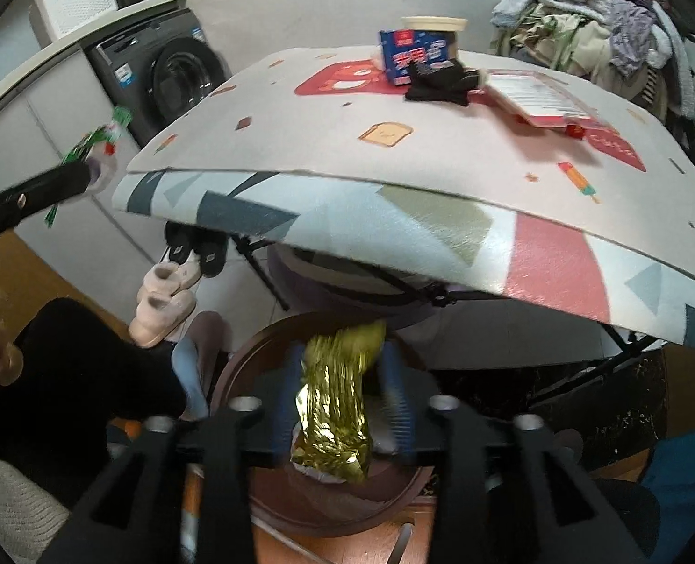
| closest between the spot at pixel (302, 232) and the spot at pixel (342, 271) | The spot at pixel (302, 232). |
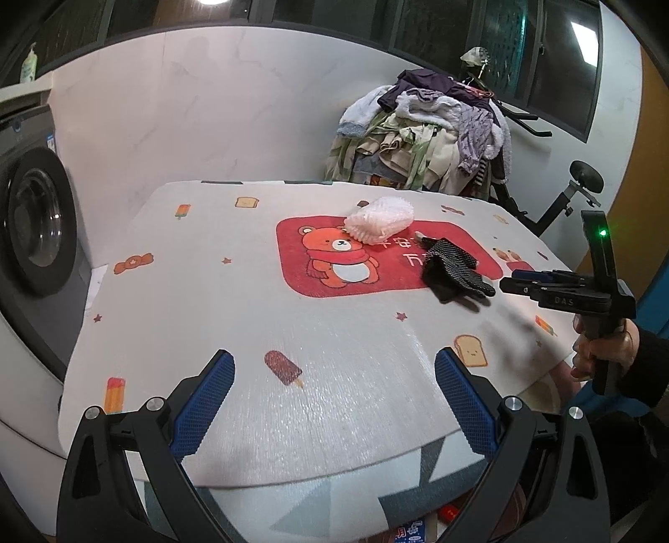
| closest between the spot at pixel (413, 292) and the spot at pixel (489, 404) | The spot at pixel (489, 404). |
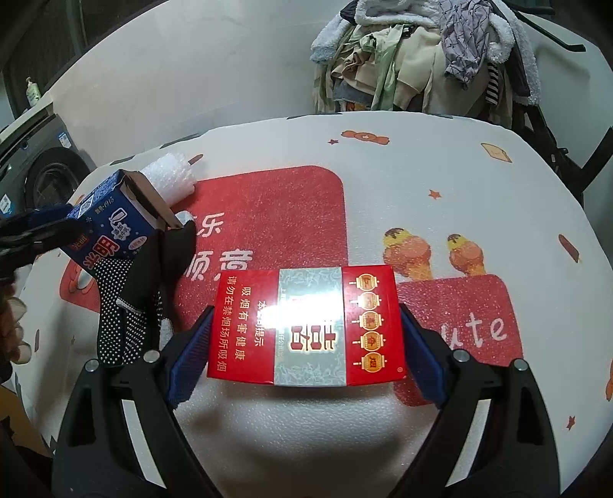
| closest between the spot at pixel (202, 369) and the spot at pixel (266, 253) | The spot at pixel (202, 369). |
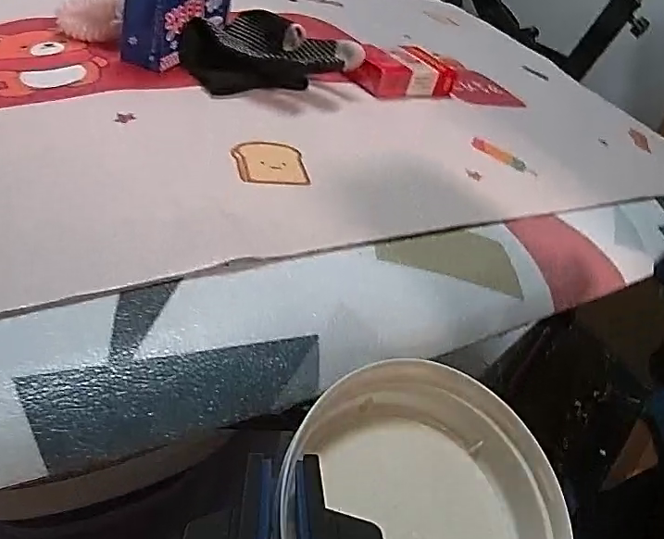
| closest between the spot at pixel (388, 220) and the spot at pixel (108, 251) | The spot at pixel (108, 251). |
